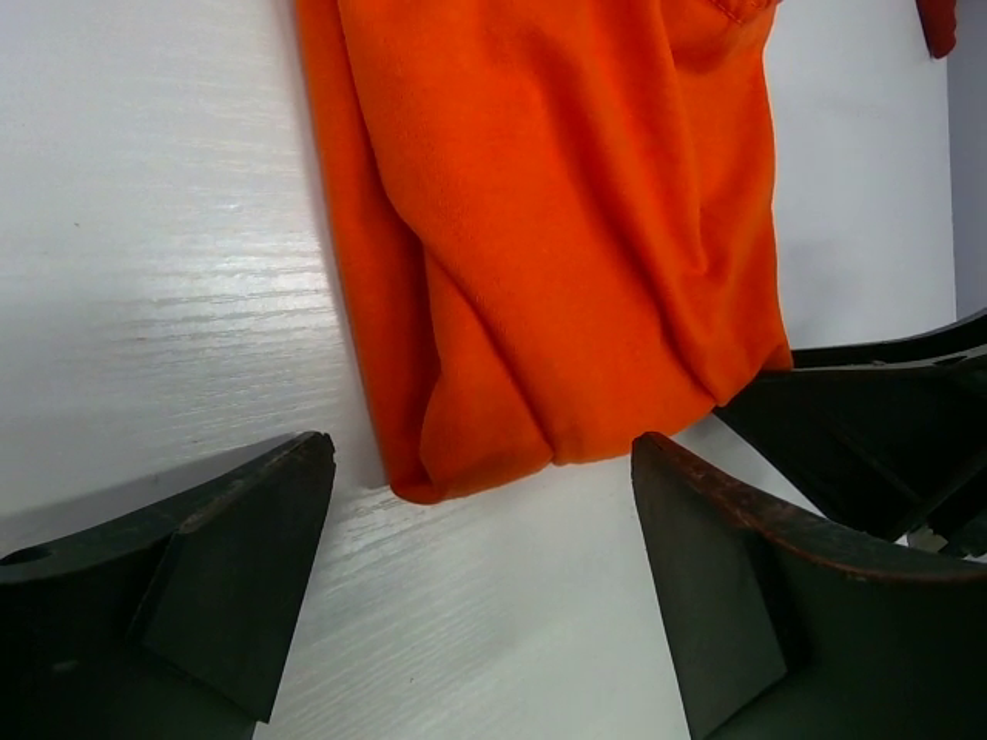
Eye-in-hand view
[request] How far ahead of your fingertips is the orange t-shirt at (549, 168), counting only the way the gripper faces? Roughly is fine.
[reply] 7 cm
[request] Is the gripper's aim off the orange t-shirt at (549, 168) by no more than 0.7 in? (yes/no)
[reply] No
